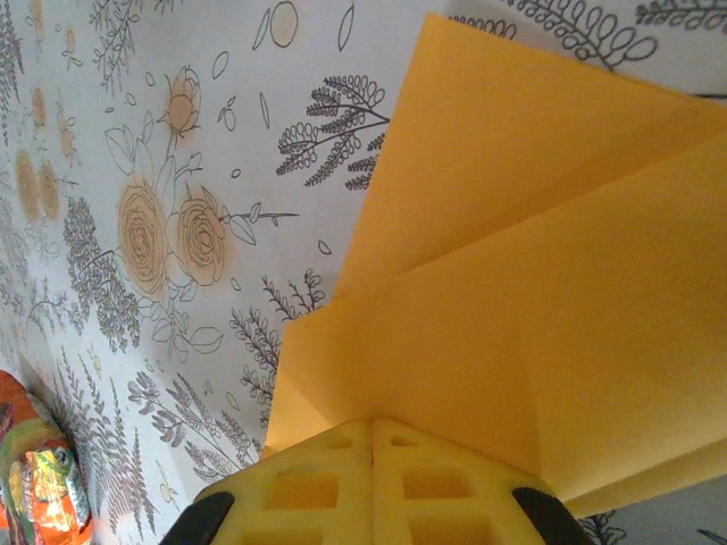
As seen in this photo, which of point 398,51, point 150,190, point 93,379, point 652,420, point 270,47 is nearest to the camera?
point 652,420

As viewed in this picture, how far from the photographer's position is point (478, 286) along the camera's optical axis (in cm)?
6.8

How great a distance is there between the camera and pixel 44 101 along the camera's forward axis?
205 mm

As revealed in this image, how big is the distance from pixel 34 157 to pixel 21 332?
0.154 m

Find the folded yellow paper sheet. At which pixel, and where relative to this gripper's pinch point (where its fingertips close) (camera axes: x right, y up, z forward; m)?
(545, 284), offset (0.024, 0.034, -0.032)

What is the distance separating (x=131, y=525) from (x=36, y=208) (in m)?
0.175

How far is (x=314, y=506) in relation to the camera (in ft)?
0.235

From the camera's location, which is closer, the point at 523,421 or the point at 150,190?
the point at 523,421

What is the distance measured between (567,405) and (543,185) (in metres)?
0.031

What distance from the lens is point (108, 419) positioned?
0.214m

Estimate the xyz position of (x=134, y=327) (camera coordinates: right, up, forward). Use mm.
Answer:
(-92, -22, 174)

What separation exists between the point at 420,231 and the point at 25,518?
28.6 centimetres

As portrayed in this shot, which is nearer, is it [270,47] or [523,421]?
[523,421]

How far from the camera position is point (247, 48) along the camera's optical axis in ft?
0.341

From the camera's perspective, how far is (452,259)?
71 mm

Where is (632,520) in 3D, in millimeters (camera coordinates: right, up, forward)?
(38, -36, 64)

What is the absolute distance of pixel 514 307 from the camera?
6.5 cm

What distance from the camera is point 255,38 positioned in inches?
4.00
